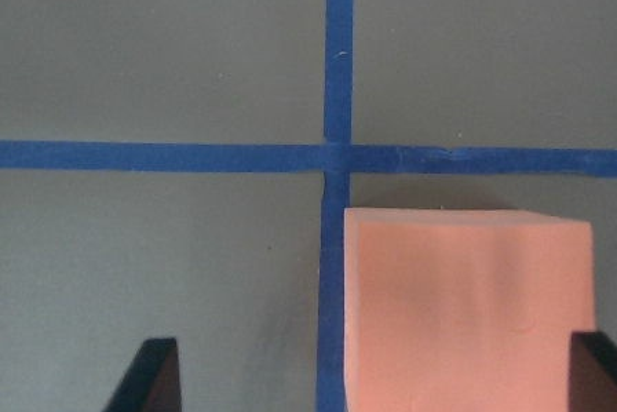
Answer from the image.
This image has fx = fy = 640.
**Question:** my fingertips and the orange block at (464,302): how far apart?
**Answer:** 2.7 cm.

